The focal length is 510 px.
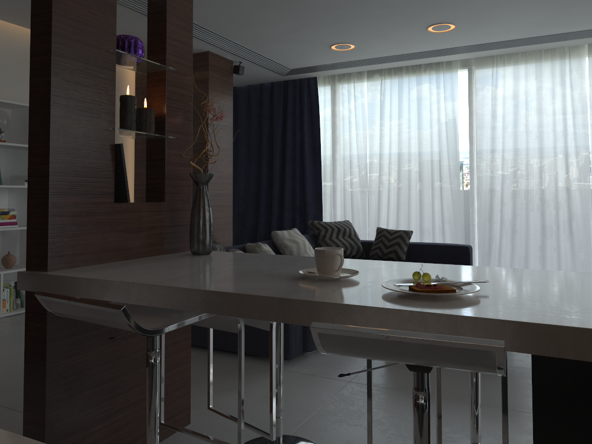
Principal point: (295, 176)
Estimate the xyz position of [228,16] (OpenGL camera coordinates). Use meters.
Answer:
(-0.58, 1.38, -4.39)

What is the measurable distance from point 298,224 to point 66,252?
5.06 metres

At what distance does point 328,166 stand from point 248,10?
2.80 meters

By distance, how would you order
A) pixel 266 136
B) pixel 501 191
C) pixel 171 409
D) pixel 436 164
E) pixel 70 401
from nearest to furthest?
pixel 70 401 < pixel 171 409 < pixel 501 191 < pixel 436 164 < pixel 266 136

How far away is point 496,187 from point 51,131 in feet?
16.4

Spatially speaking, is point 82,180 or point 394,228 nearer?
point 82,180

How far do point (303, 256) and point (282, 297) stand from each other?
0.82 metres

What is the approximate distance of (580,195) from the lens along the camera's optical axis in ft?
17.2

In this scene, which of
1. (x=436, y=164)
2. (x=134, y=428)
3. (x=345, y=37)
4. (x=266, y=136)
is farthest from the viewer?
(x=266, y=136)

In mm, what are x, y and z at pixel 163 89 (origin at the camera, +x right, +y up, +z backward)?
(-560, 367, -2163)

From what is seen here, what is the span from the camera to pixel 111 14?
190cm

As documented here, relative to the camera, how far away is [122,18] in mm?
4429

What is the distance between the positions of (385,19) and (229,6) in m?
1.36

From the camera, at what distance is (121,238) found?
1.92m

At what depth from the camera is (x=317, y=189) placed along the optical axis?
6594mm

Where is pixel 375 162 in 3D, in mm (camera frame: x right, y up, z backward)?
(986, 170, -6335)

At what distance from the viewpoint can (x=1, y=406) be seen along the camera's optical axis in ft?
8.04

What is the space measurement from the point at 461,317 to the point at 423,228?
5.11 m

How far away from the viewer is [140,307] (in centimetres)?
154

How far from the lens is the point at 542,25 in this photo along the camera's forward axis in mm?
4632

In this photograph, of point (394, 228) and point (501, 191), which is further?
point (394, 228)

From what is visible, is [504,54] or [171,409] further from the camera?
[504,54]

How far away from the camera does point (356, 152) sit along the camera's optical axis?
6409 mm
